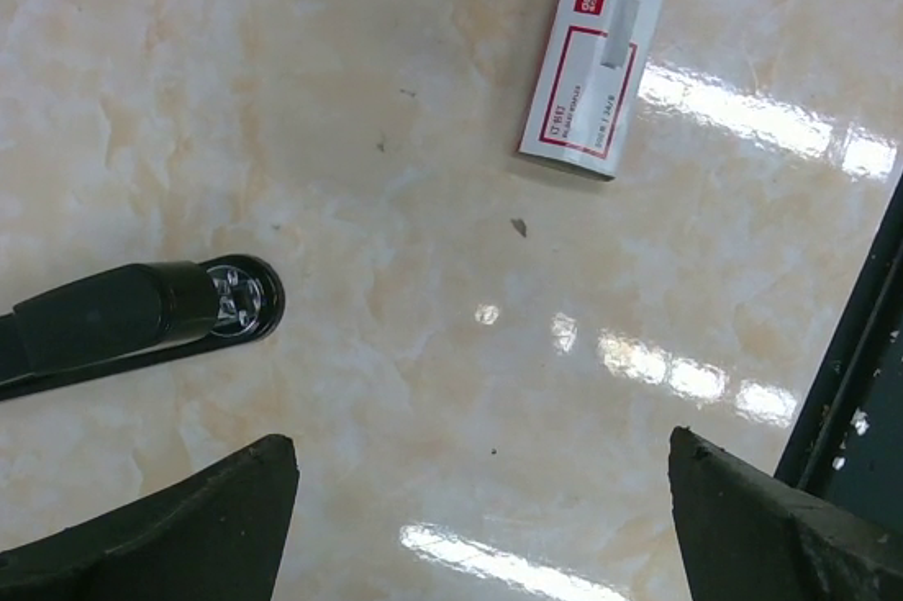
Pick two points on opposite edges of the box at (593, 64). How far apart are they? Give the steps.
Physical size ≈ 3.6 cm
Edges: (546, 52), (640, 77)
Size in pixels = √((640 - 546)² + (77 - 52)²) = 97 px
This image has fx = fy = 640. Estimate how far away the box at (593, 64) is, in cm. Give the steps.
Distance from the camera = focal length · physical size / size in pixels = 640 · 3.6 / 97 = 23.8 cm
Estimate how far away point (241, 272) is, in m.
0.258
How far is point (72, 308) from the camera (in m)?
0.205
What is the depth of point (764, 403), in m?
0.259
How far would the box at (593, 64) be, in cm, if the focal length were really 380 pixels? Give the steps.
Distance from the camera = focal length · physical size / size in pixels = 380 · 3.6 / 97 = 14.1 cm
